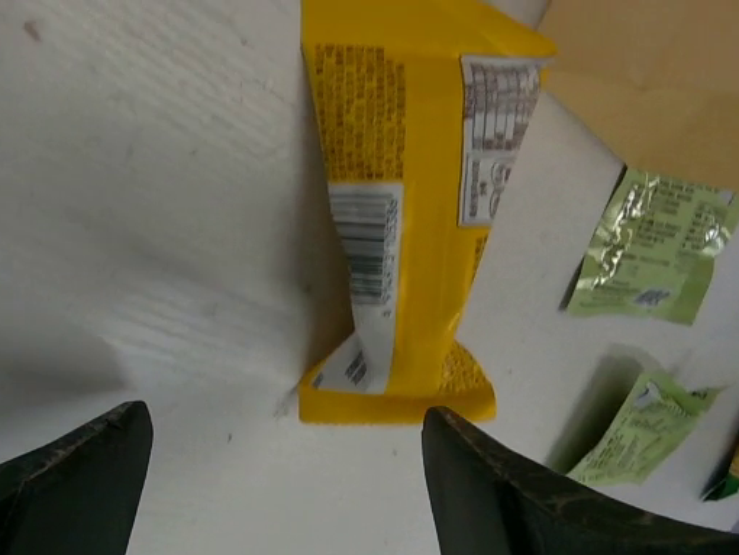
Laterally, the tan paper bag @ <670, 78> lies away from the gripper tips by 10.3 centimetres right.
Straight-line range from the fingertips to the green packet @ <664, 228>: 20.1 centimetres.
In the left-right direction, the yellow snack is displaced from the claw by 3.5 centimetres right.
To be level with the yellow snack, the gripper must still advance 5.7 centimetres.
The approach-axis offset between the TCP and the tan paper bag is 7.1 centimetres.
